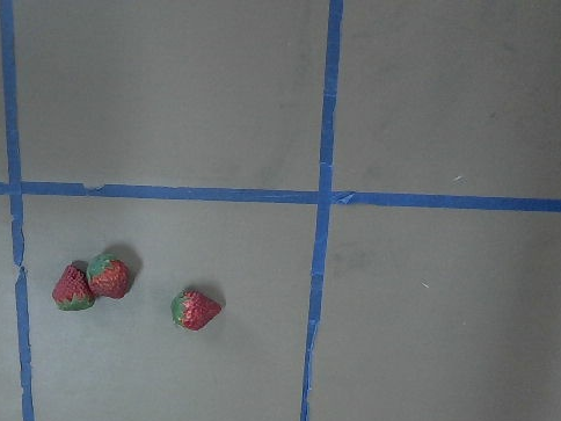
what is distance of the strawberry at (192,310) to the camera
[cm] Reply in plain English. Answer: In camera coordinates, the strawberry at (192,310) has a depth of 41.6 cm.
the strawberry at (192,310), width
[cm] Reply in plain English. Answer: The real width of the strawberry at (192,310) is roughly 3.2 cm.
